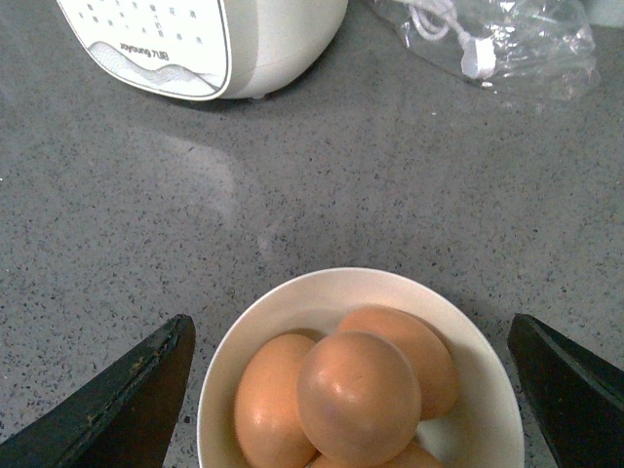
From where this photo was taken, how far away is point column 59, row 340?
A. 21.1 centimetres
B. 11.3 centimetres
A. 21.1 centimetres
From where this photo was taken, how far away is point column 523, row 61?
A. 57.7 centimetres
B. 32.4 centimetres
B. 32.4 centimetres
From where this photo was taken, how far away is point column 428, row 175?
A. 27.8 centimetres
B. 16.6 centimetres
A. 27.8 centimetres
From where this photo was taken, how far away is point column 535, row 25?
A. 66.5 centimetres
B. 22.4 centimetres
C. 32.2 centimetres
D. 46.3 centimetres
C. 32.2 centimetres
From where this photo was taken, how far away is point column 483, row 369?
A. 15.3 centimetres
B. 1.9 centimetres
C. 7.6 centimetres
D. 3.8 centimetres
A. 15.3 centimetres
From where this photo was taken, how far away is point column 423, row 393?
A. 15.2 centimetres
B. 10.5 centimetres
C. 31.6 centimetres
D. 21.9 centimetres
A. 15.2 centimetres
